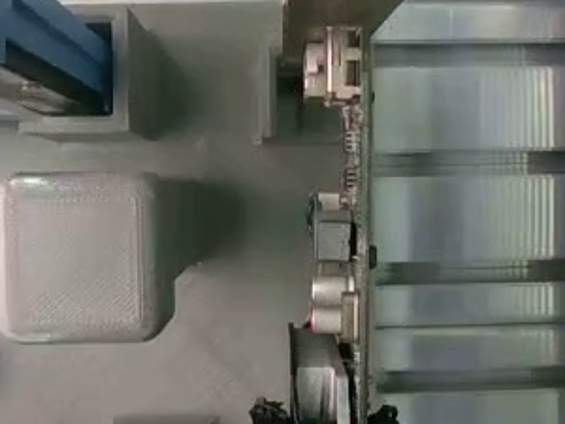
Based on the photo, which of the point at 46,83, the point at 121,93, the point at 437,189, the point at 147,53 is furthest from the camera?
the point at 437,189

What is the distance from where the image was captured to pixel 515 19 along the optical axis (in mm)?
266

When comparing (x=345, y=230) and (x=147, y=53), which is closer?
(x=345, y=230)

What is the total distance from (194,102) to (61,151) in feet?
0.163

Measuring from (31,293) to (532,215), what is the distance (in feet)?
0.648

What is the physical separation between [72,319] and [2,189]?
0.025 metres

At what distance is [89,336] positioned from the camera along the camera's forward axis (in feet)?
0.407

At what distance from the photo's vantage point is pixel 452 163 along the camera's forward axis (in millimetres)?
268

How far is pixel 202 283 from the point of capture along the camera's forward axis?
263mm

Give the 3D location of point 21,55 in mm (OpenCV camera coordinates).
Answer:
(-55, -33, 158)

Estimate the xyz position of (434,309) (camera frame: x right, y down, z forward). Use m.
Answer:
(0.055, 0.036, 0.270)

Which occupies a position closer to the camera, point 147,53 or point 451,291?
point 147,53

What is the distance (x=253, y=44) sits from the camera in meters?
0.261

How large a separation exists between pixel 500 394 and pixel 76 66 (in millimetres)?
187

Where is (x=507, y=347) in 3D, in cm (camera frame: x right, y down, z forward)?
(8.3, 5.0, 27.1)

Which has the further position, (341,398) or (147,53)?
(147,53)

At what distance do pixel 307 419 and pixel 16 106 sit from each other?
12.5cm

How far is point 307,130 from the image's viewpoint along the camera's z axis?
250 millimetres

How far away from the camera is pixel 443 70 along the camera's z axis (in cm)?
26.7

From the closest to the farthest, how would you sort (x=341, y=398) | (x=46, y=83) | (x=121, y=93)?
(x=341, y=398), (x=46, y=83), (x=121, y=93)

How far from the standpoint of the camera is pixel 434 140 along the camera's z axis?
268mm

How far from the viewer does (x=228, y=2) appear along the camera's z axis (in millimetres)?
263

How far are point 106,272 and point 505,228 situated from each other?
7.24 inches
